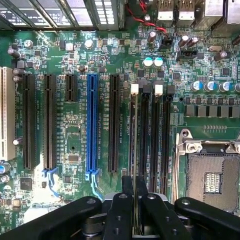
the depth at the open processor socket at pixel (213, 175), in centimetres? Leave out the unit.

18.7

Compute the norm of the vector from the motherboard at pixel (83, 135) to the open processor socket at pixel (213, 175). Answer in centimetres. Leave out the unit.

13.0

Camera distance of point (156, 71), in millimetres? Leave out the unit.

187

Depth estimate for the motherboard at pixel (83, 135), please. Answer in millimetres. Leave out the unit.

191

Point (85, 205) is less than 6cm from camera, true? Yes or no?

no

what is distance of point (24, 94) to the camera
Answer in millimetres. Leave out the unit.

183

